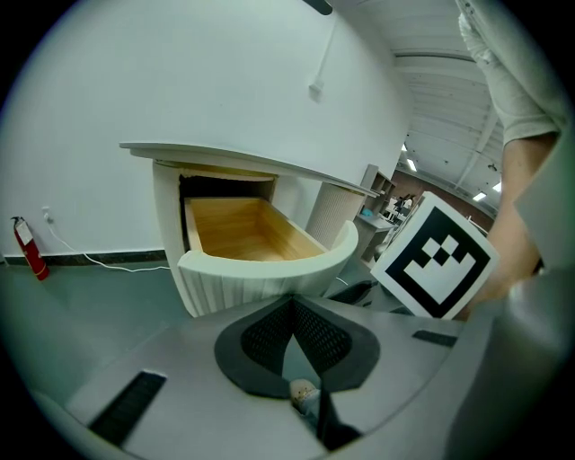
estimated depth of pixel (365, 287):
15.0 centimeters
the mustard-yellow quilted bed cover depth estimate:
not in view
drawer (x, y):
(256, 236)
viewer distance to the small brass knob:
not in view
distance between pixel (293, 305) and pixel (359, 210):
163.4 centimeters
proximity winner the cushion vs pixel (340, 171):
can't see any cushion
